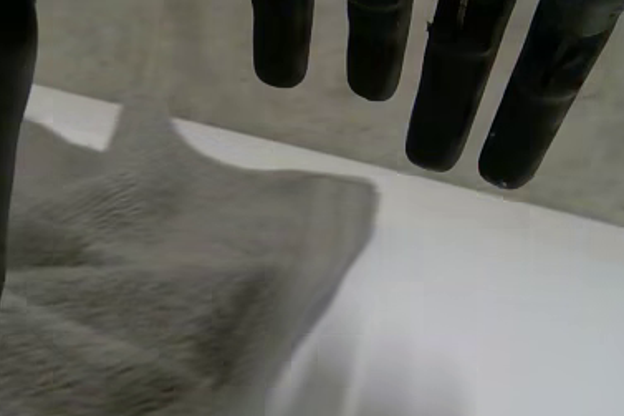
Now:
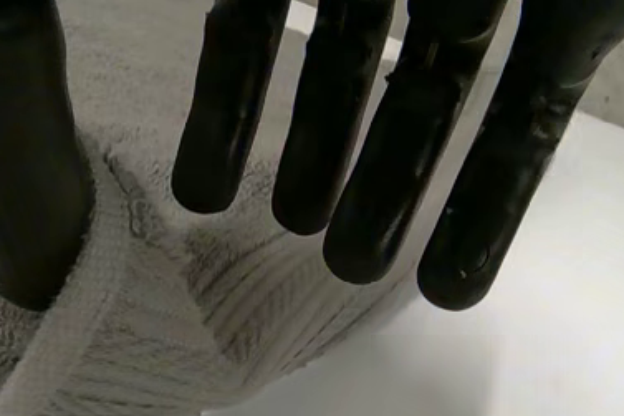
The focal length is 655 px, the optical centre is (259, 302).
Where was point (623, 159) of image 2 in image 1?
[560, 239]
